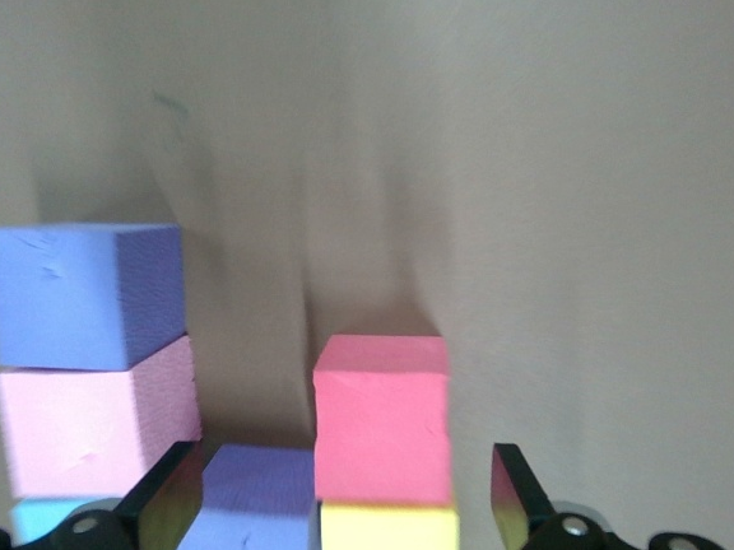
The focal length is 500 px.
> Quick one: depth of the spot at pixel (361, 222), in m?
0.256
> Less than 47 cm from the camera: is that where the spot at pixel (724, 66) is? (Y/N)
Y
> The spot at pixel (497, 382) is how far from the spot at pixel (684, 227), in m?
0.123
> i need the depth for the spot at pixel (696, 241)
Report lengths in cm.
24.4
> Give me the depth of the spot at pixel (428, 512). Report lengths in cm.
20.3
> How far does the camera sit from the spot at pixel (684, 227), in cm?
24.4
